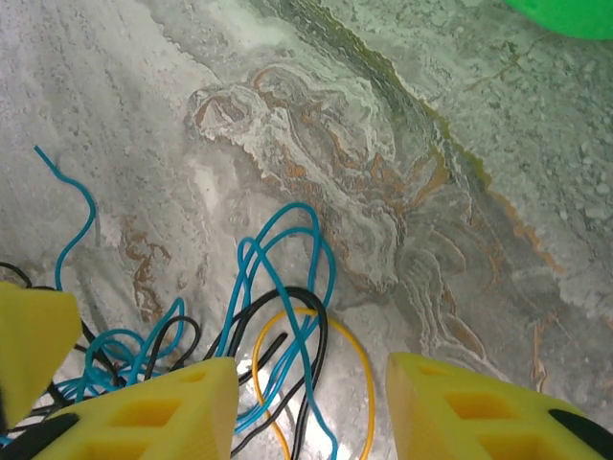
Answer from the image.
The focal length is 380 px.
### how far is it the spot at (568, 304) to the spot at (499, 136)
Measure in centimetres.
Around 5.7 cm, point to point.

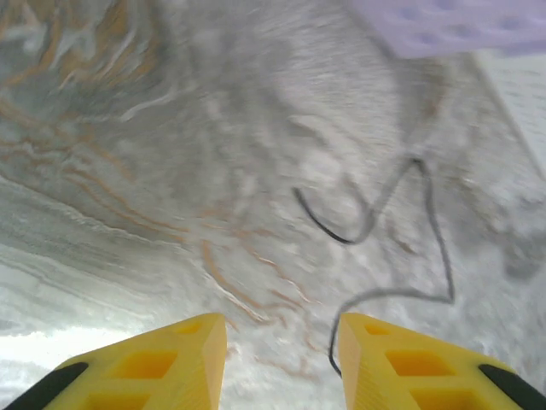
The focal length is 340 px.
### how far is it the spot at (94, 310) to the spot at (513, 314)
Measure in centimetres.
Around 34.5 cm, point to point.

